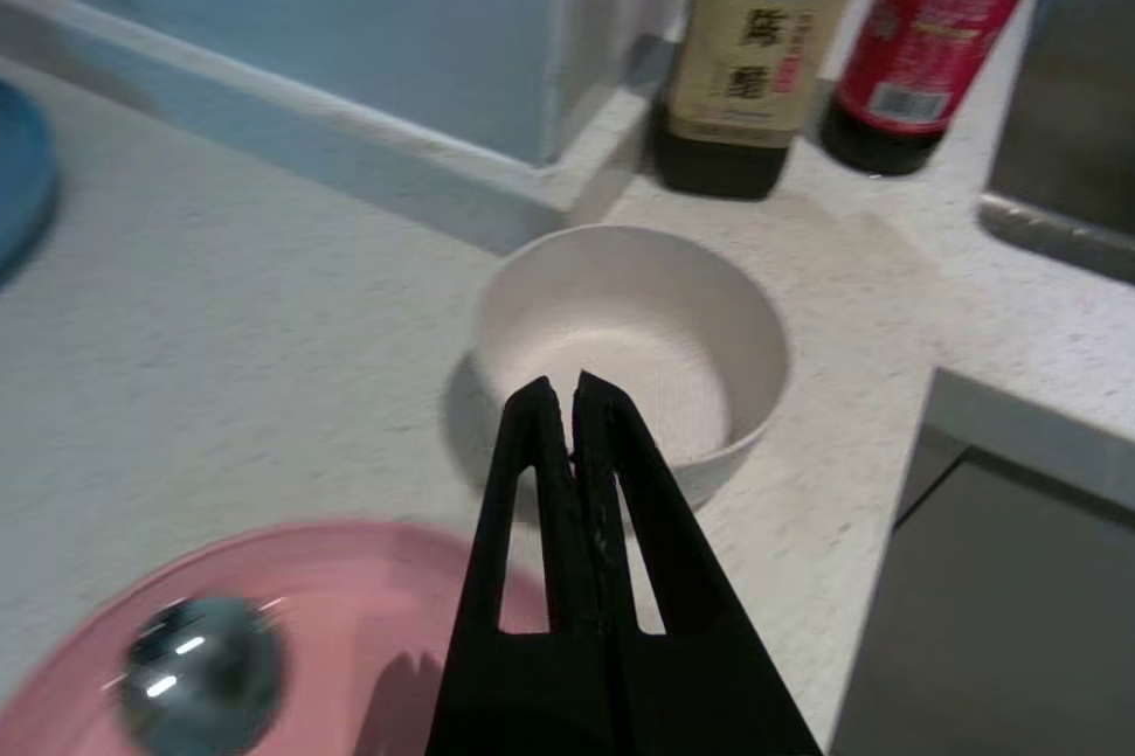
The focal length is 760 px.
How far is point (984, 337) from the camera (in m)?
0.34
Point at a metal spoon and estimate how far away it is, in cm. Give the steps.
Position in the image: (199, 675)
Edge pixels: (121, 717), (280, 703)
Size in the image = √((280 - 121)² + (717 - 703)²) = 160 px
Actual size ≈ 4.5 cm
Distance = focal length × actual size / size in the image = 760 × 4.5 / 160 = 21.4 cm
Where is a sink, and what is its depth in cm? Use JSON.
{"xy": [1125, 152], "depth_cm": 42.0}
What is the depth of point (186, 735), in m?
0.22
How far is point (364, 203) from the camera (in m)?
0.39
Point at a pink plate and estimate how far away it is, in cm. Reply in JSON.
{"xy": [318, 652], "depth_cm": 25.2}
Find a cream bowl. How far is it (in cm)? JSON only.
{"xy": [635, 314], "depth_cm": 33.1}
